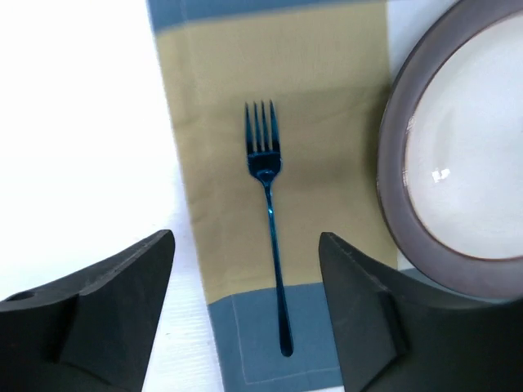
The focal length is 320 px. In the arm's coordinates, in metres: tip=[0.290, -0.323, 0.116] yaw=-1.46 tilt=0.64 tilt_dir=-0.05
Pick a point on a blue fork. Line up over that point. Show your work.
Blue fork: pixel (264, 161)
Where the gripper would land: (236, 193)
Error right in the image ≈ 0.020 m
Error up in the image ≈ 0.024 m
Image right, in the arm's axes = (cos(yaw), sin(yaw)) = (cos(-1.46), sin(-1.46)) = (0.111, -0.994)
Image up, in the arm's axes = (-sin(yaw), cos(yaw)) = (0.994, 0.111)
Move = error right * image right + error up * image up = 0.020 * (0.111, -0.994) + 0.024 * (0.994, 0.111) = (0.026, -0.017) m
New position = tip + move = (0.290, -0.323) + (0.026, -0.017) = (0.316, -0.340) m
Length of the move = sqrt(0.026^2 + (-0.017)^2) = 0.031 m
Lined up before the move (within 0.02 m)? 0.031 >= 0.02, so no
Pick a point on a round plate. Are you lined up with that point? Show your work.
Round plate: pixel (447, 167)
Where the gripper would land: (236, 193)
Error right in the image ≈ 0.152 m
Error up in the image ≈ 0.020 m
Image right, in the arm's axes = (cos(yaw), sin(yaw)) = (cos(-1.46), sin(-1.46)) = (0.111, -0.994)
Image up, in the arm's axes = (-sin(yaw), cos(yaw)) = (0.994, 0.111)
Move = error right * image right + error up * image up = 0.152 * (0.111, -0.994) + 0.020 * (0.994, 0.111) = (0.037, -0.149) m
New position = tip + move = (0.290, -0.323) + (0.037, -0.149) = (0.327, -0.472) m
Length of the move = sqrt(0.037^2 + (-0.149)^2) = 0.154 m
Lined up (within 0.02 m)? 0.154 >= 0.02, so no
